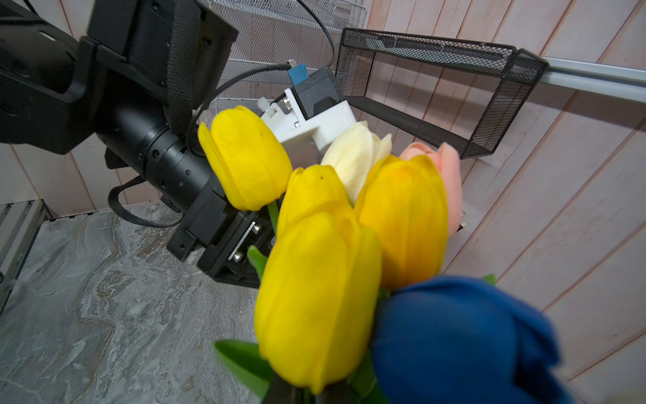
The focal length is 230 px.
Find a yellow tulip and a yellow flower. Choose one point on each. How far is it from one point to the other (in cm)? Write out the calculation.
Yellow tulip: pixel (315, 186), depth ~ 8.6 cm
Yellow flower: pixel (247, 157), depth ~ 10.1 cm
Gap in the image plane ~ 3.2 cm
Depth gap = 10.1 - 8.6 = 1.5 cm
Straight-line distance = sqrt(gap in the image plane**2 + depth gap**2) = sqrt(3.2**2 + 1.5**2) = 3.5 cm
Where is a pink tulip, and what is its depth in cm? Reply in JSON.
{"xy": [445, 157], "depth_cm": 9.5}
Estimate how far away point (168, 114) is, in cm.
15.6
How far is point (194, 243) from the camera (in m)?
0.130
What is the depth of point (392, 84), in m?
0.583
